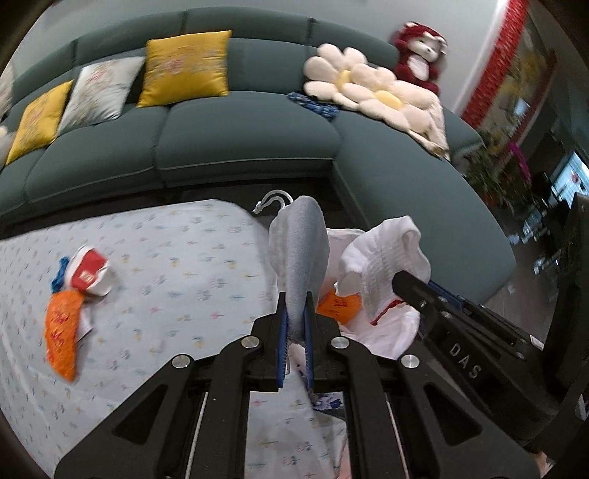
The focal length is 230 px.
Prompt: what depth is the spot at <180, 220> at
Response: about 387 millimeters

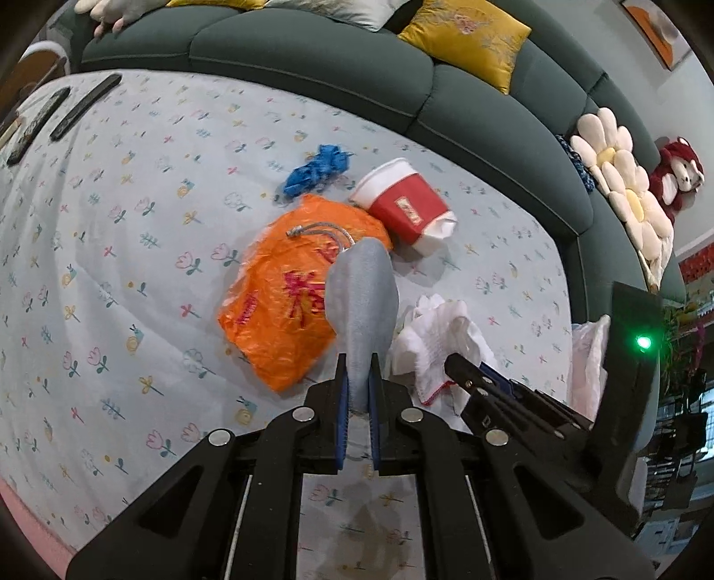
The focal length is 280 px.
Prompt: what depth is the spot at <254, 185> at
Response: about 226 millimeters

